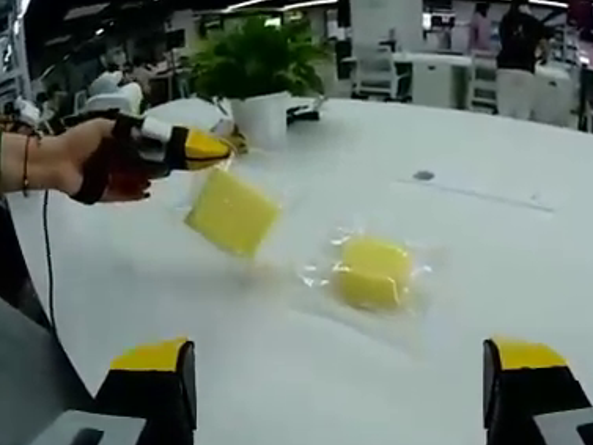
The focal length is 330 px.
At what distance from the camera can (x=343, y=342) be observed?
304 millimetres

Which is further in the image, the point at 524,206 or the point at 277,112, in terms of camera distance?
the point at 277,112

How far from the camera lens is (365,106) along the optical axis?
3.684ft

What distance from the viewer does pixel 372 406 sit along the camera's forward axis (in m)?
0.239

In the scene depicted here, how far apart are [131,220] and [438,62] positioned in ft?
10.103

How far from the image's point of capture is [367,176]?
0.608 metres

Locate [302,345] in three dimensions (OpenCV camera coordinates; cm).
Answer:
(0.4, 11.9, 30.7)

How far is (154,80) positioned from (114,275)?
571.3cm

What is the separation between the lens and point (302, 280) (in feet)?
1.272

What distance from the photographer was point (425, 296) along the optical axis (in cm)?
33.6

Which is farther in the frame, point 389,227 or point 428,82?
point 428,82

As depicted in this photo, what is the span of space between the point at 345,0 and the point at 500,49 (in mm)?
3638

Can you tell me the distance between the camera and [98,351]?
1.025 feet

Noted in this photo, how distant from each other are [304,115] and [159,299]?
0.774m

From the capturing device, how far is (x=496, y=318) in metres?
0.287

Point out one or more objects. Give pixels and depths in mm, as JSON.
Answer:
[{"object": "table", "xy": [589, 299], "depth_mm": 264}]

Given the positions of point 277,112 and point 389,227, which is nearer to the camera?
point 389,227

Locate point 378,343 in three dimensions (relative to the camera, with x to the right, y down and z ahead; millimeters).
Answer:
(75, 117, 295)
